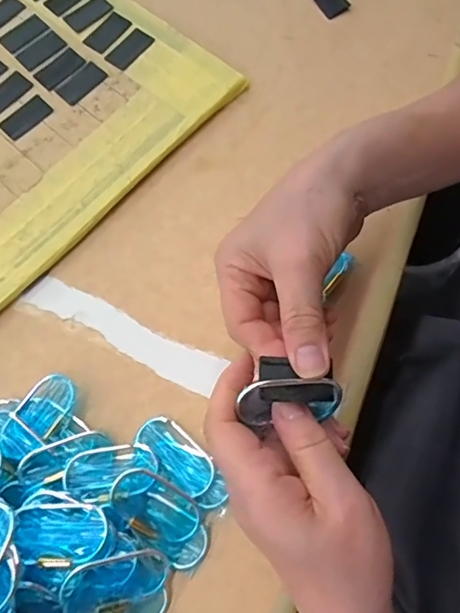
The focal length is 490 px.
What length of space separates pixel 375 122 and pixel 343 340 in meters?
0.147

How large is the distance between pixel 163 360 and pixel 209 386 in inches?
1.52

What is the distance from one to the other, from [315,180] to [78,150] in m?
0.229

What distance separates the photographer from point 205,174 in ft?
1.278

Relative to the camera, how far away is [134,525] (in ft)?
0.997

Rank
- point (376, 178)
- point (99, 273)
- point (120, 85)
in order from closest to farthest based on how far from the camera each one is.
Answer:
point (376, 178) → point (99, 273) → point (120, 85)

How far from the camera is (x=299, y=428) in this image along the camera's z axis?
250 millimetres

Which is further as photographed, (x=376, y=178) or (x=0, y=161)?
(x=0, y=161)

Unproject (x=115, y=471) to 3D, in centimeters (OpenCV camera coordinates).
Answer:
(-7.1, 10.3, 31.8)

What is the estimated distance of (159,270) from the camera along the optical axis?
1.218 ft

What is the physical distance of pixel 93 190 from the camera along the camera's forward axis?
1.264 ft

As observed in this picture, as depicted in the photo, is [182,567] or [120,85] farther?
[120,85]

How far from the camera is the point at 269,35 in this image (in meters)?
0.434

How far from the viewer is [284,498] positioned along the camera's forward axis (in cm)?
23.2

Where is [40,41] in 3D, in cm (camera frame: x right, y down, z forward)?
(-16.9, -23.8, 43.8)

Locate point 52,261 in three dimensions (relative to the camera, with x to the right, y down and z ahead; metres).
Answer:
(-0.134, -0.035, 0.378)

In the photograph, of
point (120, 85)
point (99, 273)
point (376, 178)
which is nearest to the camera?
point (376, 178)

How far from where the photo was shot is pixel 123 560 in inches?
11.50

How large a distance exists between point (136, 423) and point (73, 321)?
3.51 inches

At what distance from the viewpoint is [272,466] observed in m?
0.241

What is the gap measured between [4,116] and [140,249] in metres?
0.174

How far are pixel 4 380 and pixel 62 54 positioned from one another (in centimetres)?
28.5

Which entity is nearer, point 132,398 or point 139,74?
point 132,398
